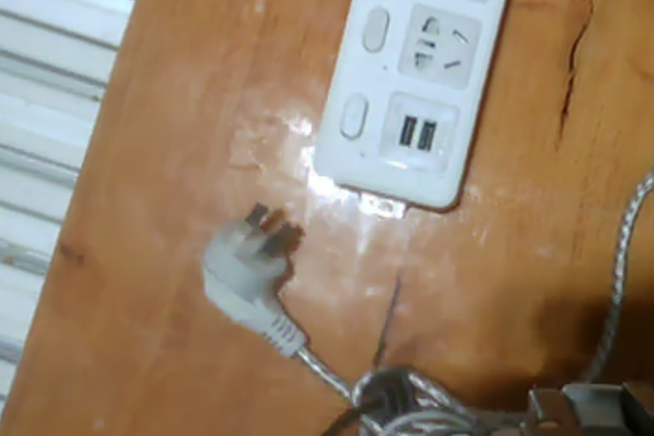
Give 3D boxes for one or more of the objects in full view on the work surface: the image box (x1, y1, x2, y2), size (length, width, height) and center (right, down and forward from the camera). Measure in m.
1. white power plug: [204, 204, 308, 358], [0.066, 0.035, 0.034], [-0.031, 0.030, 0.379] m

